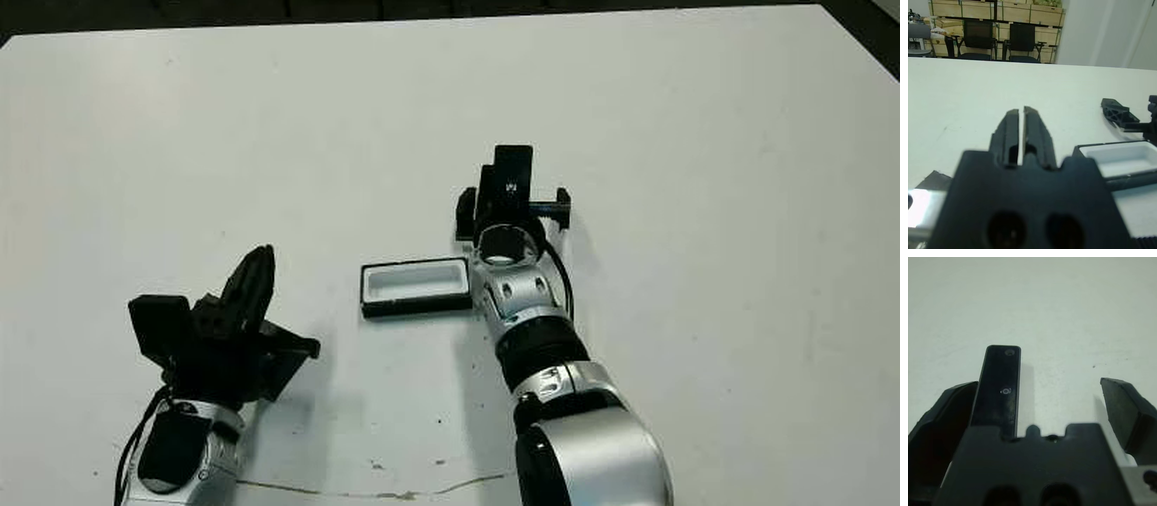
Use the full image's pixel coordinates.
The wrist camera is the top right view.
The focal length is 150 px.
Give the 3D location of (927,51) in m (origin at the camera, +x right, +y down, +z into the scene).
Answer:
(-1.435, -0.995, 1.961)

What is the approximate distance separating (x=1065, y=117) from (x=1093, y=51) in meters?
2.65

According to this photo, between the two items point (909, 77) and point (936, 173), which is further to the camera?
point (909, 77)

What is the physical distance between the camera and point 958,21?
2327mm

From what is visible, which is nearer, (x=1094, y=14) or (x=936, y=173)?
(x=936, y=173)

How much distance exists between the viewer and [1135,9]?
2218 millimetres

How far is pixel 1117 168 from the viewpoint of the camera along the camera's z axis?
0.18m

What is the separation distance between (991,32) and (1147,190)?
2.63m

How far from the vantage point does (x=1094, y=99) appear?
1.201ft

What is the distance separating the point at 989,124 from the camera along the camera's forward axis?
233 millimetres

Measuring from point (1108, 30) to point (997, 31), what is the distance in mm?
1654

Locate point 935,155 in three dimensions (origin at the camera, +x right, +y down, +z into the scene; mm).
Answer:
(-111, 36, 167)

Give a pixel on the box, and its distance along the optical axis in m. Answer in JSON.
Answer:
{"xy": [1128, 176], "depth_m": 0.153}

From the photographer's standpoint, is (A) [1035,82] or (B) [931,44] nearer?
(A) [1035,82]

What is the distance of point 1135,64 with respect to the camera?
2.54 m

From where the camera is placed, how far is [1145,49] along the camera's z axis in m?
2.37

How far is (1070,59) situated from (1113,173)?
2686mm

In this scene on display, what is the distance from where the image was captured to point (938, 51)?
2175 millimetres
